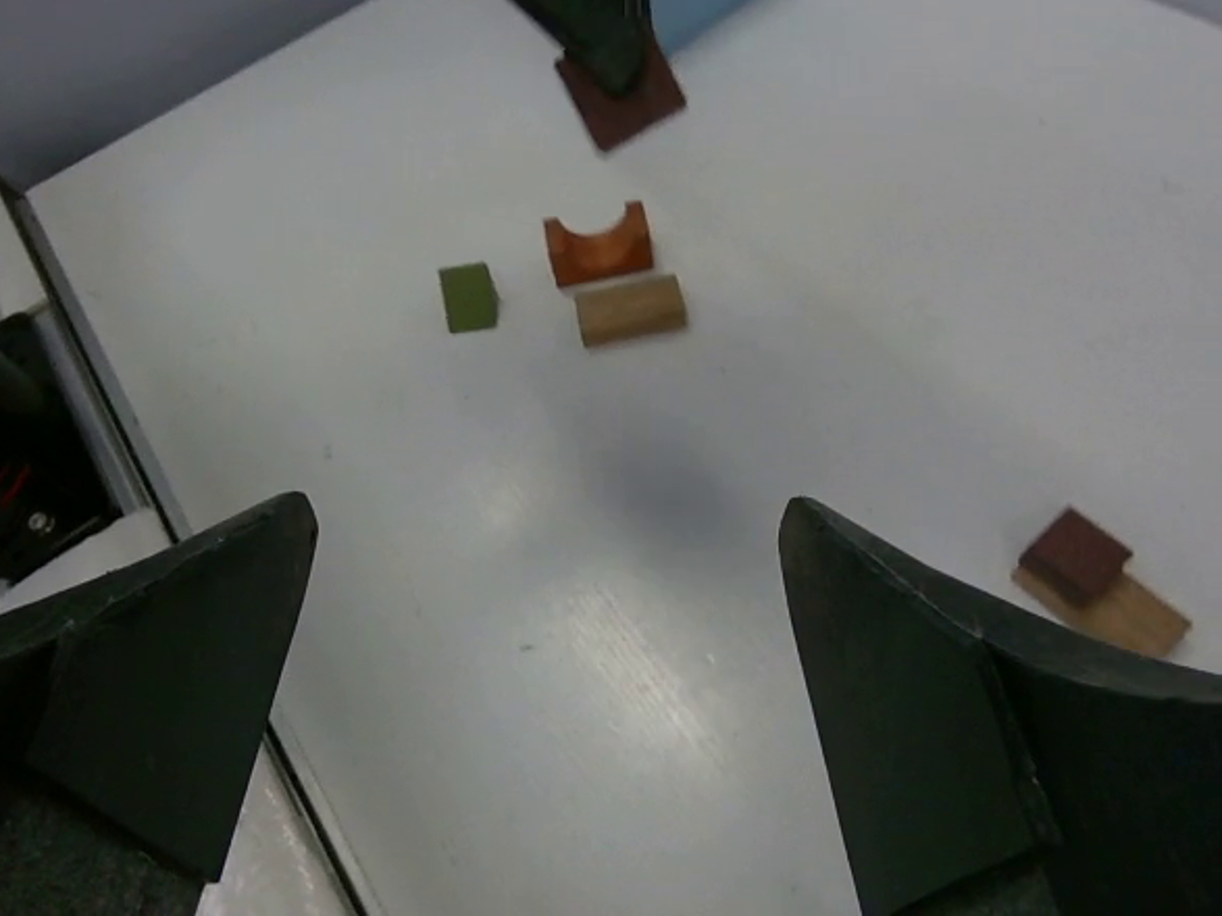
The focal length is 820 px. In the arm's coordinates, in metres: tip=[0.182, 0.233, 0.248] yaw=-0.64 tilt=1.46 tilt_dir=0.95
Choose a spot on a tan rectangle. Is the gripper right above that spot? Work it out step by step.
Tan rectangle: pixel (1129, 623)
Spot straight below the gripper: (657, 766)
Offset right in the image ≈ 0.196 m
Offset up in the image ≈ 0.046 m
Image right, in the arm's axes = (cos(yaw), sin(yaw)) = (cos(-0.64), sin(-0.64)) = (0.802, -0.597)
Image up, in the arm's axes = (-sin(yaw), cos(yaw)) = (0.597, 0.802)
Move = offset right * image right + offset up * image up = 0.196 * (0.802, -0.597) + 0.046 * (0.597, 0.802) = (0.185, -0.080) m
New position = tip + move = (0.182, 0.233) + (0.185, -0.080) = (0.367, 0.153) m
Length of the move = sqrt(0.185^2 + (-0.080)^2) = 0.202 m
Lined up (within 0.02 m)? 0.202 >= 0.02, so no
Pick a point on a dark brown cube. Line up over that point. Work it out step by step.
Dark brown cube: pixel (1079, 548)
Spot straight below the gripper: (657, 766)
Offset right in the image ≈ 0.181 m
Offset up in the image ≈ 0.075 m
Image right, in the arm's axes = (cos(yaw), sin(yaw)) = (cos(-0.64), sin(-0.64)) = (0.802, -0.597)
Image up, in the arm's axes = (-sin(yaw), cos(yaw)) = (0.597, 0.802)
Move = offset right * image right + offset up * image up = 0.181 * (0.802, -0.597) + 0.075 * (0.597, 0.802) = (0.190, -0.048) m
New position = tip + move = (0.182, 0.233) + (0.190, -0.048) = (0.372, 0.185) m
Length of the move = sqrt(0.190^2 + (-0.048)^2) = 0.196 m
Lined up to begin with (within 0.02 m)? 0.196 >= 0.02, so no
